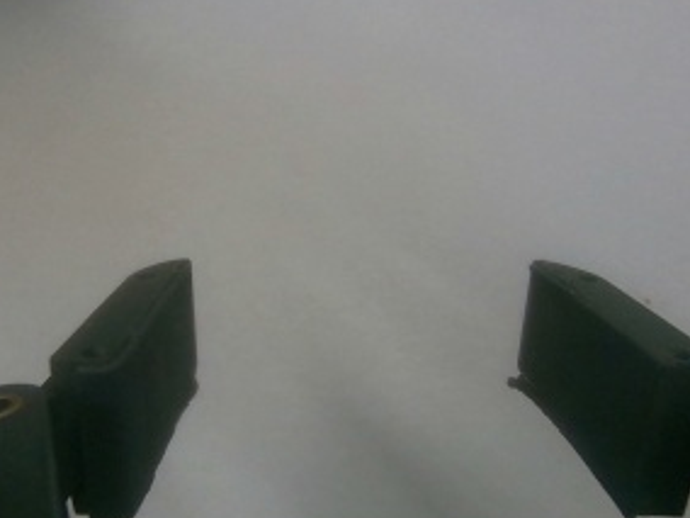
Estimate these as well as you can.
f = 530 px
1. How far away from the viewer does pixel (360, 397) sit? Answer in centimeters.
Approximately 16.6 centimeters.
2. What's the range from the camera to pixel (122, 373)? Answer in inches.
Roughly 2.6 inches from the viewpoint.
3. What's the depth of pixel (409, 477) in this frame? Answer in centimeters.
The camera is 15.3 centimeters from pixel (409, 477).
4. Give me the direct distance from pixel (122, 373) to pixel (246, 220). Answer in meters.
roughly 0.142 meters
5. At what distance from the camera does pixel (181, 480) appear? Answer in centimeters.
That's 15.2 centimeters.
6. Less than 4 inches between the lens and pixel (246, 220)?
no
